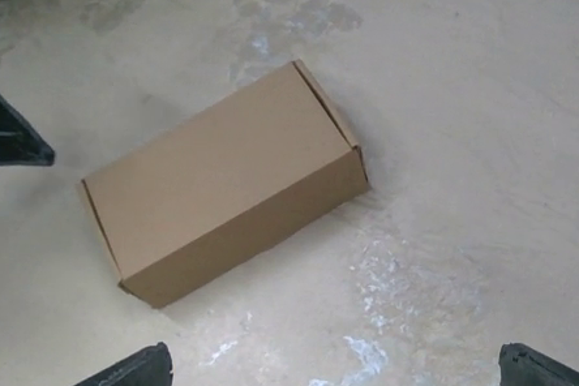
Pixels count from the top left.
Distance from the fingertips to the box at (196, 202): 25 cm.
